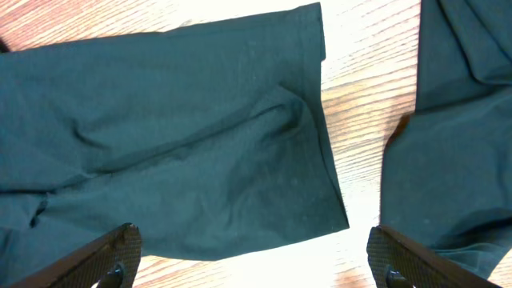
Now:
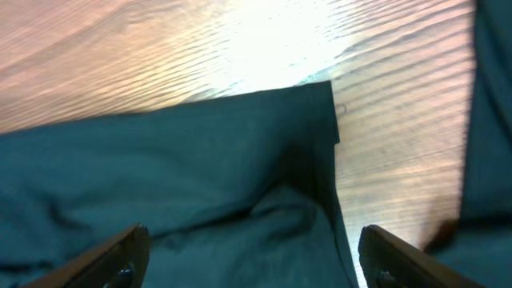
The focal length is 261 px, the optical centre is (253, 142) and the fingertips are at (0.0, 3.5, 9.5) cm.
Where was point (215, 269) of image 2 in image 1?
[218, 174]
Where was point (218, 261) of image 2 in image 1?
[220, 166]
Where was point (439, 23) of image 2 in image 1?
out of view
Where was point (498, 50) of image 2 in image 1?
out of view
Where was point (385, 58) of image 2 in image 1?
out of view
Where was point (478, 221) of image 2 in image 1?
[428, 109]
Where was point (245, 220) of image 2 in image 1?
[242, 125]
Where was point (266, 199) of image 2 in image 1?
[261, 102]
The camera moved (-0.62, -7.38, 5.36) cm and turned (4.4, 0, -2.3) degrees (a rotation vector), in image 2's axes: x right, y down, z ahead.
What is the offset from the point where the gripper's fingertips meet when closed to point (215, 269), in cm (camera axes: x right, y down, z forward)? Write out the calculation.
Same point in image 1: (218, 174)
Lens distortion: small
Corrected for the turn = (218, 174) rotated by (-4.4, 0, 2.3) degrees = (216, 193)
Shift in y = 193 - 269 = -76 px
Pixels from centre = 193 - 142 = 51 px
Depth = (focal length · move down - pixels from centre · move ahead) / shift = (261 · (-7.38) - 51 · 5.36) / (-76) = (-1926.18 - 273.36) / (-76) = -2199.54 / (-76) = 28.9 cm
Right of the camera = (x - centre x) · depth / focal length = (215 - 253) · 28.9 / 261 = -4.2 cm
Down from the camera = (y - centre y) · depth / focal length = (269 - 142) · 28.9 / 261 = 14.1 cm
From the fingertips = (right, down, depth) - fingertips = (-4.2, 14.1, 28.9) - (0.0, 3.5, 9.5) = (-4.2, 10.6, 19.4) cm
Between the fingers? no
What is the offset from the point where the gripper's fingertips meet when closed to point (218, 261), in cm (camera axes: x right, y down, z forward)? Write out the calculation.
Same point in image 1: (220, 166)
Lens distortion: small
Corrected for the turn = (220, 166) rotated by (-4.4, 0, 2.3) degrees = (218, 185)
Shift in y = 185 - 261 = -76 px
Pixels from centre = 185 - 142 = 43 px
Depth = (focal length · move down - pixels from centre · move ahead) / shift = (261 · (-7.38) - 43 · 5.36) / (-76) = (-1926.18 - 230.48) / (-76) = -2156.66 / (-76) = 28.4 cm
Right of the camera = (x - centre x) · depth / focal length = (218 - 253) · 28.4 / 261 = -3.8 cm
Down from the camera = (y - centre y) · depth / focal length = (261 - 142) · 28.4 / 261 = 12.9 cm
From the fingertips = (right, down, depth) - fingertips = (-3.8, 12.9, 28.4) - (0.0, 3.5, 9.5) = (-3.8, 9.4, 18.9) cm
Between the fingers? no
